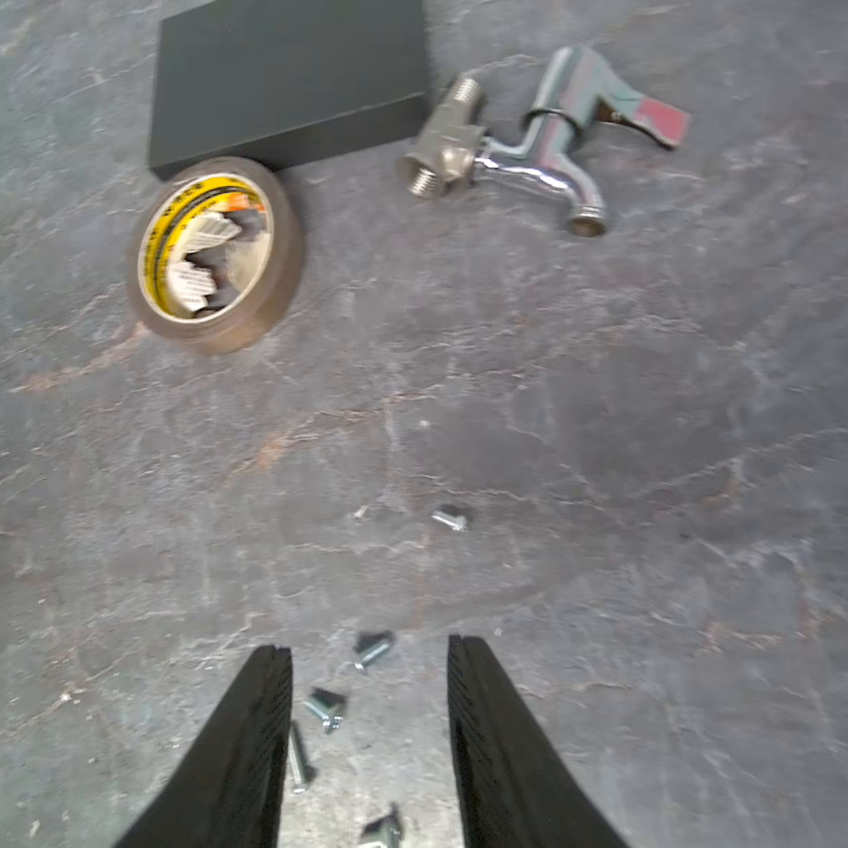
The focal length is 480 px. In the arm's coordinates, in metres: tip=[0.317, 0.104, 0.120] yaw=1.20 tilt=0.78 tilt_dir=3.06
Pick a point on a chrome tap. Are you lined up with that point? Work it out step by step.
Chrome tap: pixel (584, 95)
Going straight down, the gripper lands at: (443, 616)
Gap right in the picture: about 0.074 m
Gap up in the picture: about 0.208 m
Picture right, in the arm's axes = (cos(yaw), sin(yaw)) = (cos(1.20), sin(1.20)) = (0.362, 0.932)
Picture up, in the arm's axes = (-sin(yaw), cos(yaw)) = (-0.932, 0.362)
Move = gap right * picture right + gap up * picture up = 0.074 * (0.362, 0.932) + 0.208 * (-0.932, 0.362) = (-0.167, 0.144) m
Goal = tip + move = (0.317, 0.104) + (-0.167, 0.144) = (0.150, 0.248) m
Distance to move = sqrt((-0.167)^2 + 0.144^2) = 0.221 m
Lined up (within 0.02 m)? 0.221 >= 0.02, so no
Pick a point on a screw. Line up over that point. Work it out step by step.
Screw: pixel (324, 704)
Going straight down, the gripper lands at: (443, 616)
Gap right in the picture: about -0.052 m
Gap up in the picture: about -0.035 m
Picture right, in the arm's axes = (cos(yaw), sin(yaw)) = (cos(1.20), sin(1.20)) = (0.362, 0.932)
Picture up, in the arm's axes = (-sin(yaw), cos(yaw)) = (-0.932, 0.362)
Move = gap right * picture right + gap up * picture up = -0.052 * (0.362, 0.932) + (-0.035) * (-0.932, 0.362) = (0.014, -0.061) m
Goal = tip + move = (0.317, 0.104) + (0.014, -0.061) = (0.331, 0.043) m
Distance to move = sqrt(0.014^2 + (-0.061)^2) = 0.063 m
Lined up before the move (within 0.02 m)? 0.063 >= 0.02, so no
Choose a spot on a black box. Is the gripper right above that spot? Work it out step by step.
Black box: pixel (287, 80)
Going straight down, the gripper lands at: (443, 616)
Gap right in the picture: about -0.072 m
Gap up in the picture: about 0.254 m
Picture right, in the arm's axes = (cos(yaw), sin(yaw)) = (cos(1.20), sin(1.20)) = (0.362, 0.932)
Picture up, in the arm's axes = (-sin(yaw), cos(yaw)) = (-0.932, 0.362)
Move = gap right * picture right + gap up * picture up = -0.072 * (0.362, 0.932) + 0.254 * (-0.932, 0.362) = (-0.263, 0.025) m
Goal = tip + move = (0.317, 0.104) + (-0.263, 0.025) = (0.054, 0.129) m
Distance to move = sqrt((-0.263)^2 + 0.025^2) = 0.264 m
Lined up (within 0.02 m)? 0.264 >= 0.02, so no
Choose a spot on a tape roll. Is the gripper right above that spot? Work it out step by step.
Tape roll: pixel (216, 251)
Going straight down, the gripper lands at: (443, 616)
Gap right in the picture: about -0.123 m
Gap up in the picture: about 0.178 m
Picture right, in the arm's axes = (cos(yaw), sin(yaw)) = (cos(1.20), sin(1.20)) = (0.362, 0.932)
Picture up, in the arm's axes = (-sin(yaw), cos(yaw)) = (-0.932, 0.362)
Move = gap right * picture right + gap up * picture up = -0.123 * (0.362, 0.932) + 0.178 * (-0.932, 0.362) = (-0.210, -0.050) m
Goal = tip + move = (0.317, 0.104) + (-0.210, -0.050) = (0.107, 0.054) m
Distance to move = sqrt((-0.210)^2 + (-0.050)^2) = 0.216 m
Lined up (within 0.02 m)? 0.216 >= 0.02, so no
